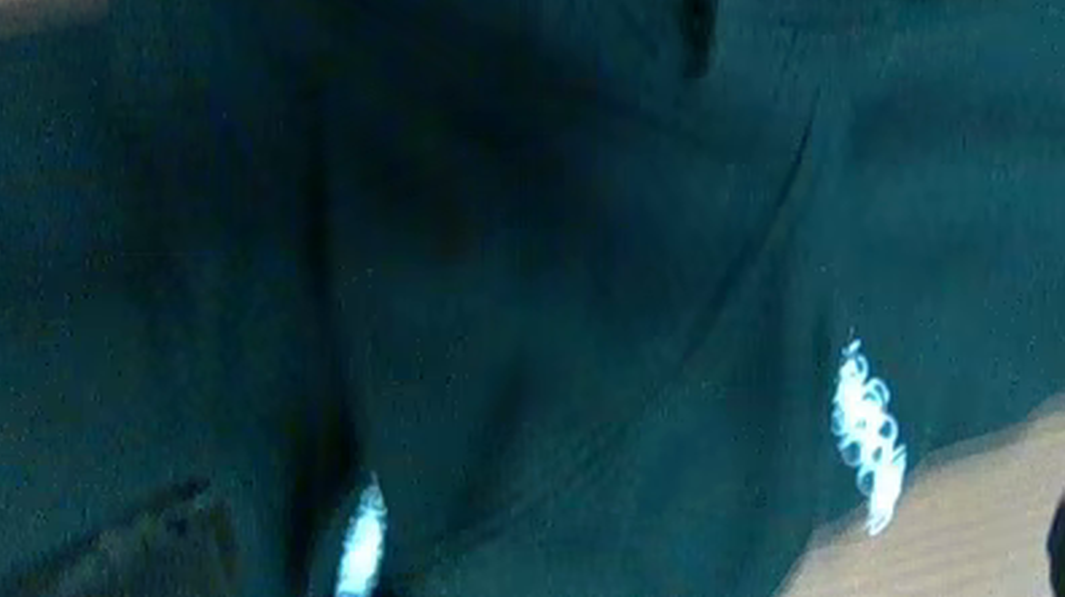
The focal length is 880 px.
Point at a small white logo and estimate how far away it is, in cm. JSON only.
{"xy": [864, 428], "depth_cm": 24.6}
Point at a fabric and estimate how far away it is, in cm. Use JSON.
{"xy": [463, 200], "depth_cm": 22.1}
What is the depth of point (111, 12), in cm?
20.1
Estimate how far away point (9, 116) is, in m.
0.190
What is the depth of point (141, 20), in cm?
20.3
